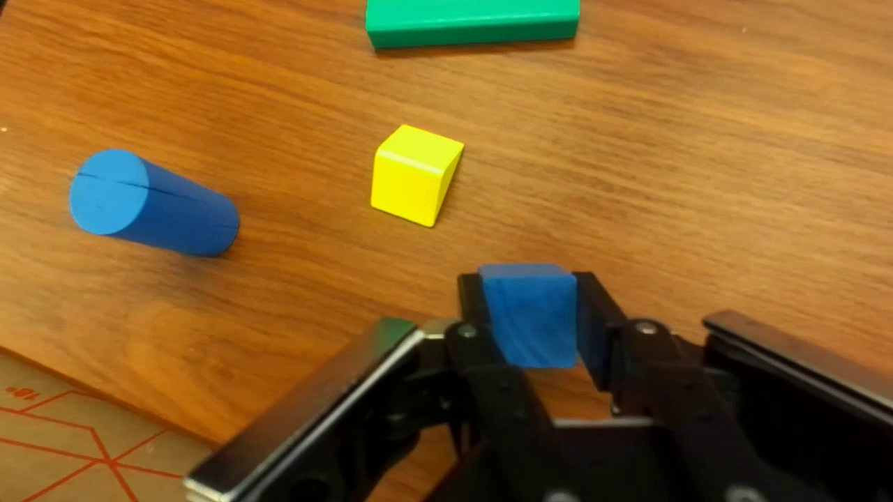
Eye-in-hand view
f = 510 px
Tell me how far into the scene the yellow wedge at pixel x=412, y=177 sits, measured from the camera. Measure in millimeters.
204 millimeters
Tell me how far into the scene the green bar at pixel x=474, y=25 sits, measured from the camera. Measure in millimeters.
214 millimeters
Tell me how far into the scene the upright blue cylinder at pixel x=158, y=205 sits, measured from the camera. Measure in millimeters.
177 millimeters
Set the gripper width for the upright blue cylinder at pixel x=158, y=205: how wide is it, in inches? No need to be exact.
1 inch
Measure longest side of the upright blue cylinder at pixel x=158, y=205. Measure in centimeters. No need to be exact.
6 centimeters
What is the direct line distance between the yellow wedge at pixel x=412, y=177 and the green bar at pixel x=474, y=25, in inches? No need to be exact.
3 inches
